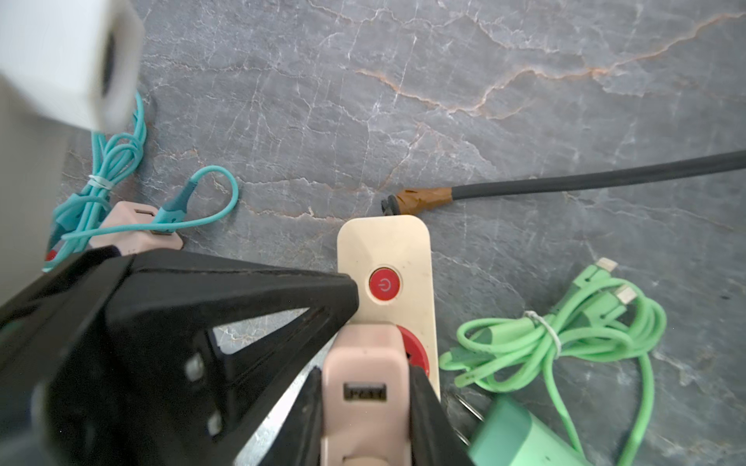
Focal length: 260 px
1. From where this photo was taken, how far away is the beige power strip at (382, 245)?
Estimated at 12.7 centimeters.
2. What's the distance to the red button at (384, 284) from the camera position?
It's roughly 12.5 centimeters from the lens.
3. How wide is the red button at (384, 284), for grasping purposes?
Looks like 1.5 centimeters.
